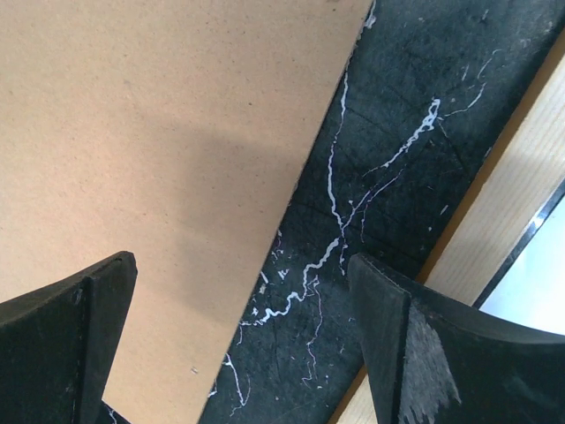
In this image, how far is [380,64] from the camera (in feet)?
0.410

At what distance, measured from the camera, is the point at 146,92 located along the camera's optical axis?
0.537 ft

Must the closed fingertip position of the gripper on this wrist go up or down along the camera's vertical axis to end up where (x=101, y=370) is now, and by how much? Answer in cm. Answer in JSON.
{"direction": "down", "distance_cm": 3.0}

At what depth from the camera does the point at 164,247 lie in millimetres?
195

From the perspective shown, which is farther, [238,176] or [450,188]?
[238,176]

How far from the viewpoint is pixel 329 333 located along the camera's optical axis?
0.173 metres

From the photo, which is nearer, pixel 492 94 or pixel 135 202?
pixel 492 94

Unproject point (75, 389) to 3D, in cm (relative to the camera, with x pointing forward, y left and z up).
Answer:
(9.7, 5.5, -4.7)

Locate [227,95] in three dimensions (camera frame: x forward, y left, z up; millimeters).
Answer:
(149, 22, 45)

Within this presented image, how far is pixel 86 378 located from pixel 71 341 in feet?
0.051

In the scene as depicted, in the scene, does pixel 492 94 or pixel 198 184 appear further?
pixel 198 184

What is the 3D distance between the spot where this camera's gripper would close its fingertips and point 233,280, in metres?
0.039

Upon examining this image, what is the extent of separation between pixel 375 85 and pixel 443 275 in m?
0.071

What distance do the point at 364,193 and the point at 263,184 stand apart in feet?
0.134

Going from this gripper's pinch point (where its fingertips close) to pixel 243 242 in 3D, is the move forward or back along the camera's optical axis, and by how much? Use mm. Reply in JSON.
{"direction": "forward", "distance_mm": 24}

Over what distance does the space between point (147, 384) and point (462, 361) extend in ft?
0.773

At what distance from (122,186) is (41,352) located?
0.401 ft

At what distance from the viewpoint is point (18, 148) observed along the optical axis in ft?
0.707

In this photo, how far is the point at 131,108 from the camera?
170mm

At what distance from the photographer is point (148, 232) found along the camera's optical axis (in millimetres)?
196

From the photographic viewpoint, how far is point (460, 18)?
4.43 inches

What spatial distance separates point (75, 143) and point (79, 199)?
0.109 ft

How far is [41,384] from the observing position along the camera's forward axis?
8.1cm

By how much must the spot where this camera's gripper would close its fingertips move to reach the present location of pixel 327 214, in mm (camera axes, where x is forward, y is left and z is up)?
(3, -34, 18)

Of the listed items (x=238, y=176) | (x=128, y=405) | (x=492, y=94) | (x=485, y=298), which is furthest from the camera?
(x=128, y=405)

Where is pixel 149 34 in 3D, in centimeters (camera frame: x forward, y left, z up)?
(15.3, 5.4, 7.2)

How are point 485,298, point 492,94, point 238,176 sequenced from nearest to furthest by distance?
point 492,94
point 485,298
point 238,176
